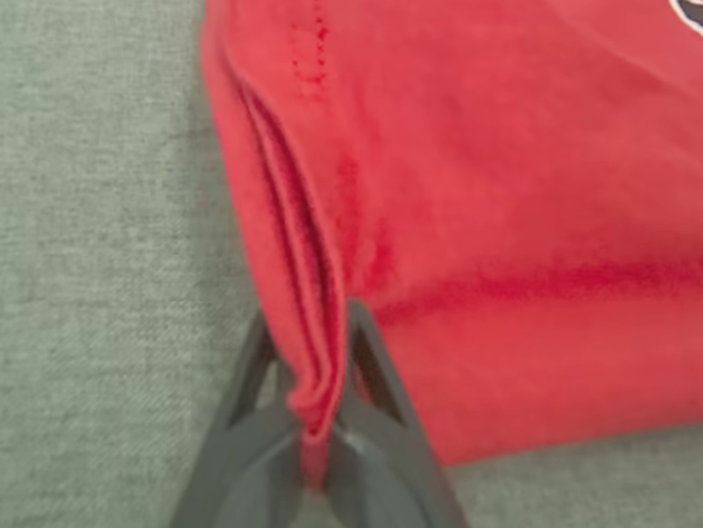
- Depth comparison between the spot at pixel (260, 28) and the spot at pixel (78, 224): which is farther?
1. the spot at pixel (78, 224)
2. the spot at pixel (260, 28)
- 2. the spot at pixel (260, 28)
- So how far is the spot at pixel (260, 28) from the spot at pixel (564, 299)?
1. 9.3 cm
2. 4.6 cm
- 1. 9.3 cm
- how far between the spot at pixel (78, 224) and the spot at pixel (219, 13)
1. 9.7 cm
2. 4.6 cm
3. 3.2 cm
4. 6.7 cm
- 4. 6.7 cm
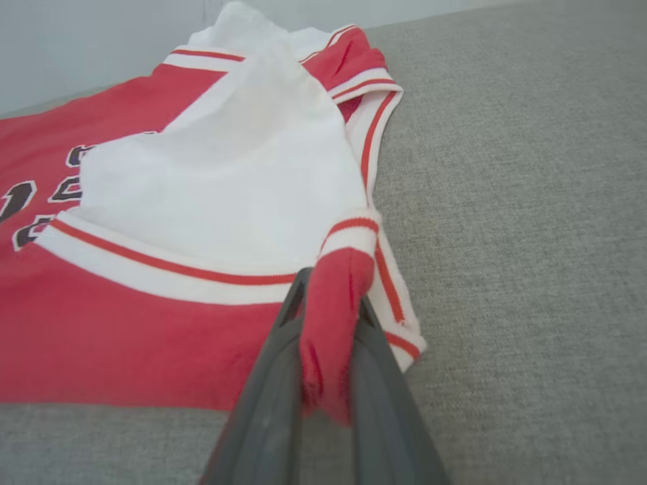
- Depth comparison between the spot at pixel (416, 153) and the spot at pixel (494, 316): which is farther?
1. the spot at pixel (494, 316)
2. the spot at pixel (416, 153)
- 2. the spot at pixel (416, 153)
- So how far is the spot at pixel (416, 153) from the spot at pixel (495, 73)?
1. 4.9 cm
2. 16.0 cm
3. 29.0 cm
4. 8.9 cm
- 4. 8.9 cm
- how far between the spot at pixel (494, 316) and the spot at pixel (402, 40)
1. 39.8 cm
2. 22.9 cm
- 2. 22.9 cm
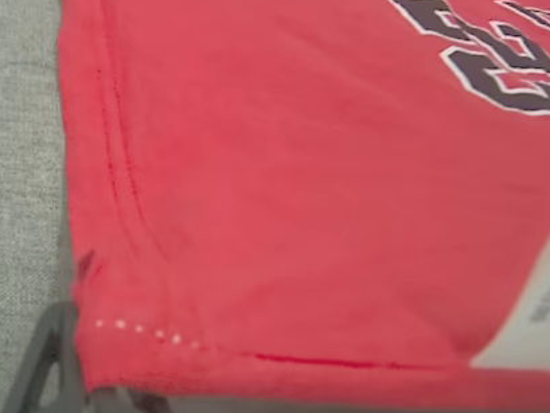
- Depth comparison between the spot at pixel (187, 228) and the spot at pixel (324, 202): which is farther?
1. the spot at pixel (187, 228)
2. the spot at pixel (324, 202)
- 2. the spot at pixel (324, 202)
- So how far is the spot at pixel (184, 135) from the spot at pixel (414, 112)?
1. 13.4 cm
2. 8.5 cm
3. 32.9 cm
4. 21.0 cm
- 2. 8.5 cm
- how far between the spot at pixel (324, 202) and the spot at pixel (307, 312)
1. 4.4 cm
2. 8.4 cm
- 1. 4.4 cm
